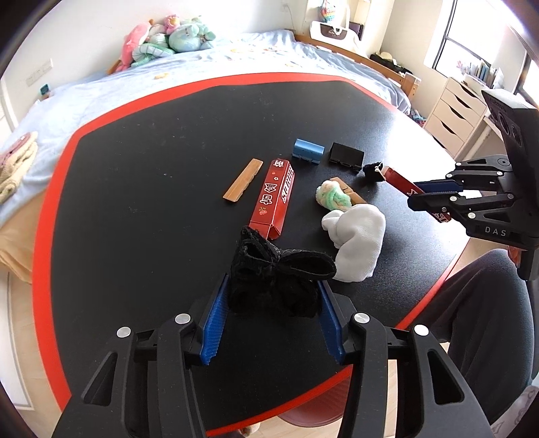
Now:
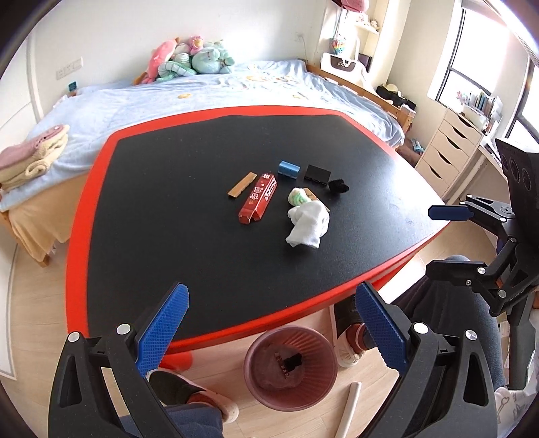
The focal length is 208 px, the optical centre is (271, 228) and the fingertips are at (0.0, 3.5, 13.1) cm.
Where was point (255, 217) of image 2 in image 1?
[272, 234]
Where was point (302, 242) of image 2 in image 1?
[358, 279]
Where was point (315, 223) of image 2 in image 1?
[377, 247]
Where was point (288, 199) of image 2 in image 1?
[316, 198]
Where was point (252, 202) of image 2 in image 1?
[264, 211]
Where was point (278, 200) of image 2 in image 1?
[300, 200]
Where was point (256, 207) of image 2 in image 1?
[273, 218]
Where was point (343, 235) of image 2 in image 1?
[394, 245]
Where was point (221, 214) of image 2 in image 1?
[218, 232]
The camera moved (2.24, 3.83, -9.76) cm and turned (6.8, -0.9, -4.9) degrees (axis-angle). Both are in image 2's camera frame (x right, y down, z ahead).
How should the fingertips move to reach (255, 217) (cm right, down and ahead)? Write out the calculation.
In image 1: (272, 234)
Lens distortion: small
Corrected for the turn = (272, 234) rotated by (-6.8, 0.9, 4.9) degrees = (274, 259)
Disparity in y = 259 − 217 = 42 px
Pixels from centre = 259 − 228 = 31 px
Depth = (focal length × move down − pixels from centre × move ahead) ÷ disparity = (208 × 3.83 − 31 × (-9.76)) ÷ 42 = (796.64 − (-302.56)) ÷ 42 = 1099.2 ÷ 42 = 26.2 cm
Right of the camera = (x − centre x) × depth ÷ focal length = (255 − 271) × 26.2 ÷ 208 = -2.0 cm
Down from the camera = (y − centre y) × depth ÷ focal length = (217 − 228) × 26.2 ÷ 208 = -1.4 cm
Offset = (right, down, depth) − fingertips = (-2.0, -1.4, 26.2) − (0.0, 3.5, 13.1) = (-2.0, -4.9, 13.1) cm
Would the fingertips close on that exact spot? no
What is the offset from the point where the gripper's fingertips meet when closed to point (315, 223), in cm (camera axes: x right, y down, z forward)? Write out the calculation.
In image 1: (377, 247)
Lens distortion: too large to triangulate
Depth ≈ 21.7 cm
Right of the camera = (x − centre x) × depth ÷ focal length = (315 − 271) × 21.7 ÷ 208 = 4.6 cm
Down from the camera = (y − centre y) × depth ÷ focal length = (223 − 228) × 21.7 ÷ 208 = -0.5 cm
Offset = (right, down, depth) − fingertips = (4.6, -0.5, 21.7) − (0.0, 3.5, 13.1) = (4.6, -4.0, 8.6) cm
Would the fingertips close on that exact spot? no
